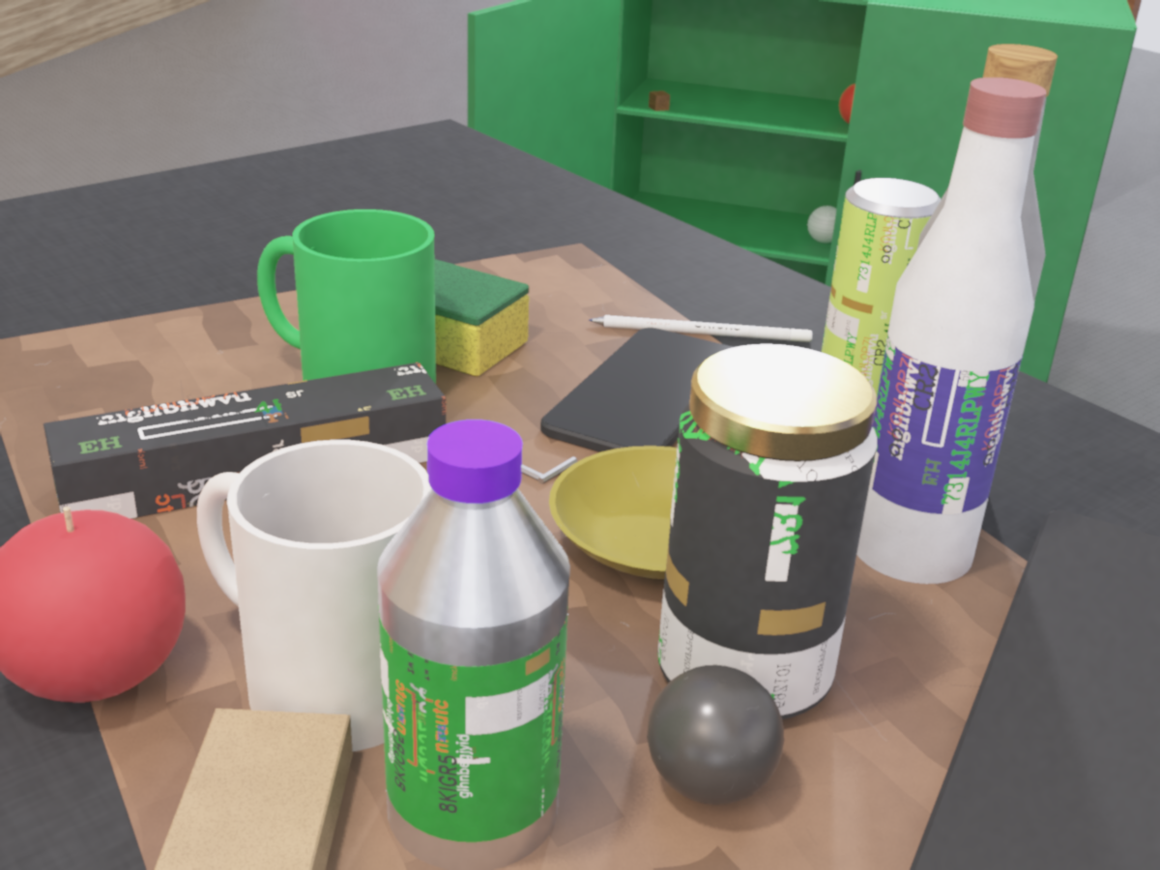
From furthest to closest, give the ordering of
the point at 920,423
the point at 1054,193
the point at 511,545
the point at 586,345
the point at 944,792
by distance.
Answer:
the point at 1054,193
the point at 586,345
the point at 920,423
the point at 944,792
the point at 511,545

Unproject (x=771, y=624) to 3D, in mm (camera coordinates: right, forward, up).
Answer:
(74, 502, -73)

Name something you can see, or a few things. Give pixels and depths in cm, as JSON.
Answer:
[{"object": "ball", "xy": [715, 735], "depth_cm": 46.5}, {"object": "bottle", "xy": [954, 350], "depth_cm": 56.3}]

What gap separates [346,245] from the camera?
748mm

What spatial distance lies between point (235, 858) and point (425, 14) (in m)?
4.782

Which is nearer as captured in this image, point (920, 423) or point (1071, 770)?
point (1071, 770)

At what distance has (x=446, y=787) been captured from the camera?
0.441 metres

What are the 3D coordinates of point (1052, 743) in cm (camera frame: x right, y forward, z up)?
(18.7, 51.5, -12.3)

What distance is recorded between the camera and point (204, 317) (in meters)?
0.843

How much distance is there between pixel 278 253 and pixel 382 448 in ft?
0.853

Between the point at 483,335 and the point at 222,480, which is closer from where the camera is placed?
the point at 222,480

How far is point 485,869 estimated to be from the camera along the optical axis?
1.513 ft

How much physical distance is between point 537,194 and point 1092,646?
63.8 centimetres

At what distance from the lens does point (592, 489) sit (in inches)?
26.05

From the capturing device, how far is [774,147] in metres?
2.469

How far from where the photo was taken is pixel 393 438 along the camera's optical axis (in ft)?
2.242

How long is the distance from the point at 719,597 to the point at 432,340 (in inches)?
11.64

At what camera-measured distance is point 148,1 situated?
178.83 inches
